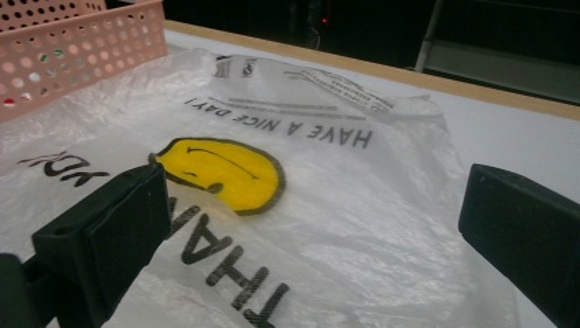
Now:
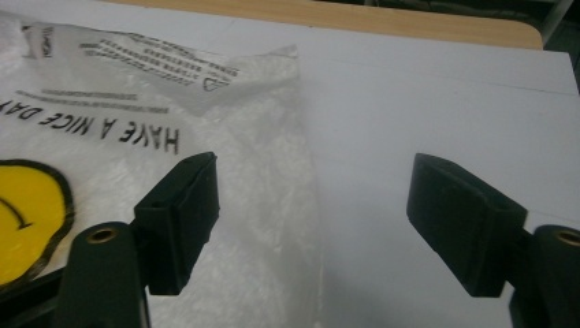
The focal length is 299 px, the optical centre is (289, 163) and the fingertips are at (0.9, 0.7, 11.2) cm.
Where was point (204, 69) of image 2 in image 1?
[372, 99]
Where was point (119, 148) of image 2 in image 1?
[306, 141]
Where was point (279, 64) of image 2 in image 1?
[423, 105]
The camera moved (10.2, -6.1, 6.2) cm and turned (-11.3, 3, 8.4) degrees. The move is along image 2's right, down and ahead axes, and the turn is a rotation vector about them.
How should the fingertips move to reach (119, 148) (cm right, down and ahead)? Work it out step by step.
In image 1: (306, 141)
Lens distortion: small
Without the rotation = (306, 141) rotated by (11.3, -3, -8.4) degrees = (283, 79)
Disparity in x = 283 - 119 = 164 px
Pixels from centre = 283 - 289 = -6 px
Depth = (focal length × move right - pixels from centre × move ahead) / disparity = (299 × 10.2 - (-6) × 6.2) / 164 = (3049.8 - (-37.2)) / 164 = 3087 / 164 = 18.8 cm
Right of the camera = (x - centre x) × depth / focal length = (119 - 289) × 18.8 / 299 = -10.7 cm
Down from the camera = (y - centre y) × depth / focal length = (148 - 163) × 18.8 / 299 = -0.9 cm
From the fingertips = (right, down, depth) - fingertips = (-10.7, -0.9, 18.8) - (0.9, 0.7, 11.2) = (-11.6, -1.6, 7.6) cm
Between the fingers? no
